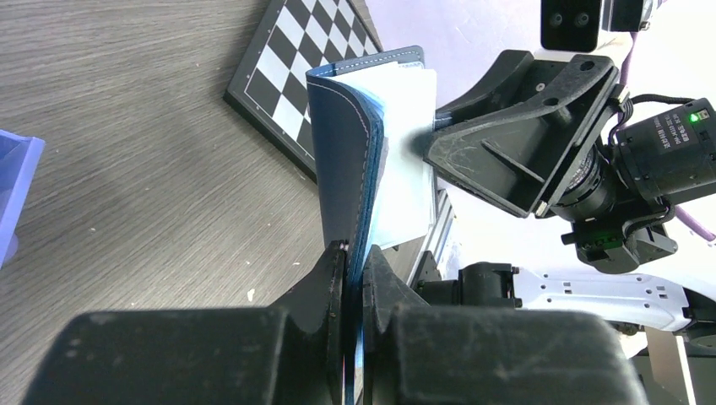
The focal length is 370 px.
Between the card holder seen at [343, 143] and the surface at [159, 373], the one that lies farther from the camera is the card holder seen at [343, 143].
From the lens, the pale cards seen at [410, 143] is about 183 mm away.
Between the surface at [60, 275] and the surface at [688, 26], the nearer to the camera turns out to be the surface at [60, 275].
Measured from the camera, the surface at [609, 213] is 293 mm away.
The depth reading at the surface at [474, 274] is 520 mm.
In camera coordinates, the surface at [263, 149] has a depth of 359 mm.
